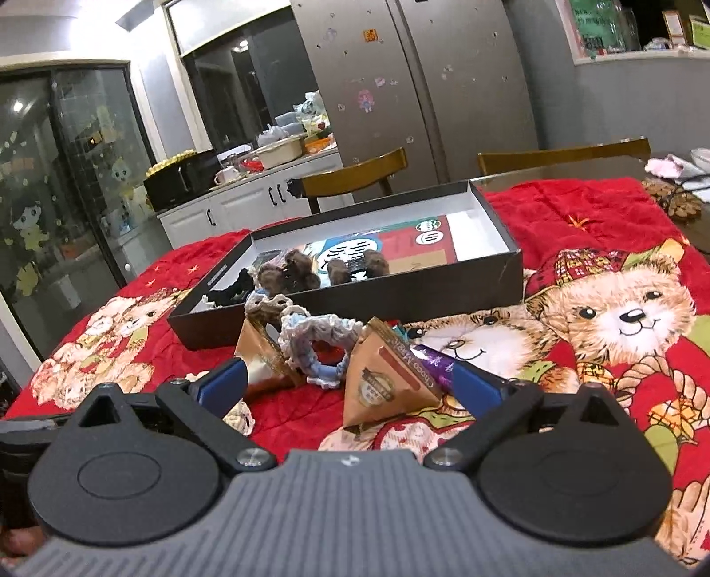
<question>Which is nearest the camera out of pixel (572, 232) and the purple wrapper at (437, 362)?</question>
<answer>The purple wrapper at (437, 362)</answer>
<question>What is the Euclidean distance between pixel (600, 429) and the purple wrapper at (437, 362)?</question>
<answer>Approximately 13.4 cm</answer>
<question>If I'm looking through this camera, how far away is pixel (600, 429)?</question>
<answer>Approximately 5.3 cm</answer>
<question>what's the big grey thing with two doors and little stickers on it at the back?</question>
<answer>it looks like a fridge.</answer>
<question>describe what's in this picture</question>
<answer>a robot gripper is facing a table with a red teddy bear cloth, on which there are brown triangular packets, scrunchies and a shallow black box, with a kitchen area behind.</answer>
<question>I need to know if pixel (251, 104) is closer than 100 cm to the camera. (yes/no)</question>
<answer>No</answer>
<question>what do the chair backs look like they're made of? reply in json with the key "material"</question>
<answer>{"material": "wood"}</answer>
